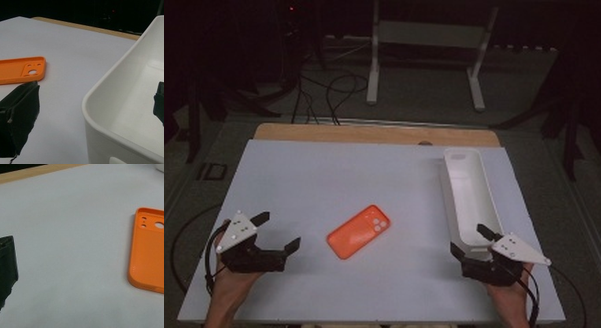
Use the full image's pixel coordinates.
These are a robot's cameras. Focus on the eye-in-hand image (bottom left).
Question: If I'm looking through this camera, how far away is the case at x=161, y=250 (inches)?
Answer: 10.0 in

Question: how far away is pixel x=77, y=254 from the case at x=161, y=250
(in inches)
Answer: 4.6 in

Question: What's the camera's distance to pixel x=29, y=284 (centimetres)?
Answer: 21.6 cm

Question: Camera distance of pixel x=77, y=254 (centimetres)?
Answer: 25.0 cm

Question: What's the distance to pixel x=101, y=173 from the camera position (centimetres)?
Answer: 43.9 cm

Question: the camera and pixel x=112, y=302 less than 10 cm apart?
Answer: No

